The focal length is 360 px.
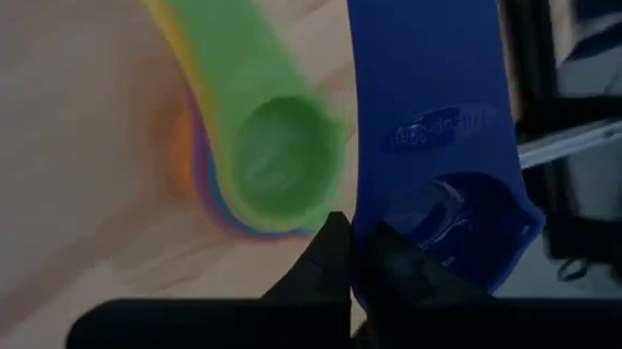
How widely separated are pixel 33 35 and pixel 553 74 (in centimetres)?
48.5

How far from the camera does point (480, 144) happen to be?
0.090 m

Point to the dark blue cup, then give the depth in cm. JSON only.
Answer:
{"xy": [439, 133], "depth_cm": 8.7}

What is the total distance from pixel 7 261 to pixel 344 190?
0.645 feet

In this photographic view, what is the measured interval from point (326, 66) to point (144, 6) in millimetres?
116

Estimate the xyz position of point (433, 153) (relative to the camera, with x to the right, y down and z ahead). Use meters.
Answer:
(0.031, -0.005, 0.089)

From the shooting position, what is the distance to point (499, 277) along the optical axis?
105mm

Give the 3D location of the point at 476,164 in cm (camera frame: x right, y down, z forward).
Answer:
(4.4, -0.3, 9.2)

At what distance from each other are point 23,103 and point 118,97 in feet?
0.120

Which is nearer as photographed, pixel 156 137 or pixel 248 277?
pixel 156 137

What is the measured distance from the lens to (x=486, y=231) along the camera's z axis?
0.348ft

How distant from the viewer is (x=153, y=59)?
183 mm

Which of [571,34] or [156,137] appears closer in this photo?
[156,137]

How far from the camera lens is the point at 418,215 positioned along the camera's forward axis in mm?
105

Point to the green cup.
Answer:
(274, 155)

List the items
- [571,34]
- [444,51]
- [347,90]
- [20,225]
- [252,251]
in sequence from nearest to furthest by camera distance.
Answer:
[444,51], [20,225], [252,251], [347,90], [571,34]

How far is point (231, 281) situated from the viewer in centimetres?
23.0

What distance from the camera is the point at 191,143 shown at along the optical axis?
0.202 metres

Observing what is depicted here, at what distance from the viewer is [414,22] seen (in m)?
0.078
